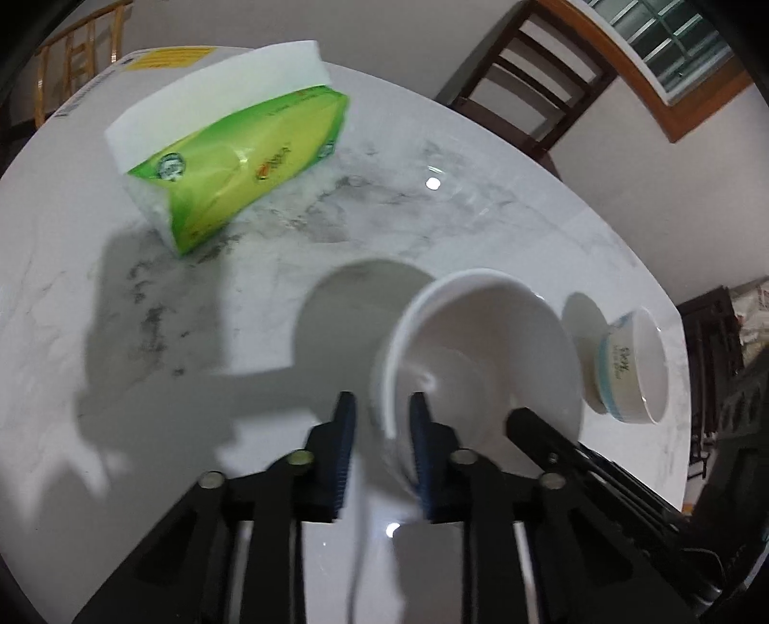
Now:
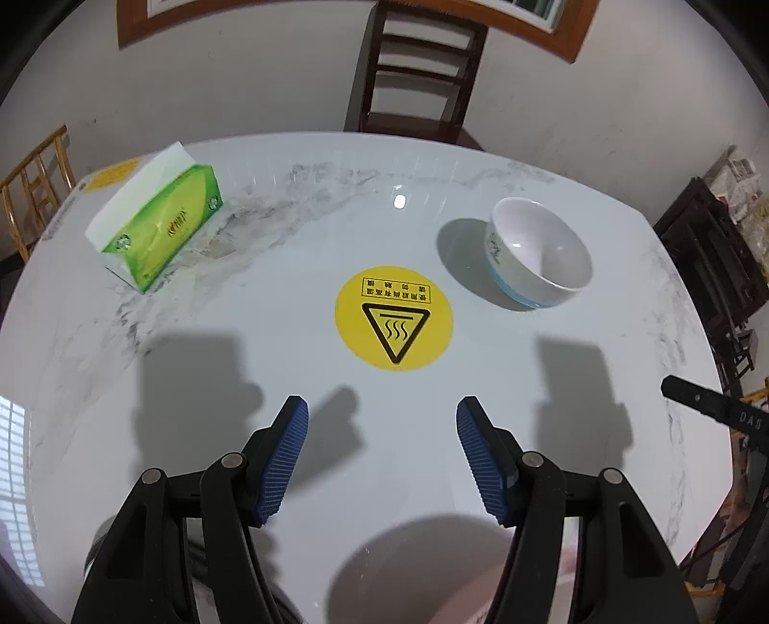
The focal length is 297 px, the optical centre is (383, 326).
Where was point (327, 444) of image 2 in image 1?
[429, 543]
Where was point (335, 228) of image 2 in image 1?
[475, 259]
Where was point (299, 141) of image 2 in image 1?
[430, 111]
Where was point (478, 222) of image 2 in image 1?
[589, 300]
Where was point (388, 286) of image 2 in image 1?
hidden
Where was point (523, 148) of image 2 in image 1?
[591, 195]
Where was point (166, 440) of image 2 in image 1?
hidden
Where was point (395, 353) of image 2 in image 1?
hidden
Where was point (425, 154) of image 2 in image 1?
[552, 191]
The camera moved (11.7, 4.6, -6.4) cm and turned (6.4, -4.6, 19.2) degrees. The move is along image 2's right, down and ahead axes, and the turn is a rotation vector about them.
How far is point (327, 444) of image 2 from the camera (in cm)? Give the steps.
Same point in image 1: (429, 543)
Lens distortion: too large to triangulate
Estimated depth ≈ 18.4 cm
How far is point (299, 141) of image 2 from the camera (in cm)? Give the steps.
Same point in image 1: (430, 111)
Lens distortion: too large to triangulate
Estimated depth ≈ 35.4 cm
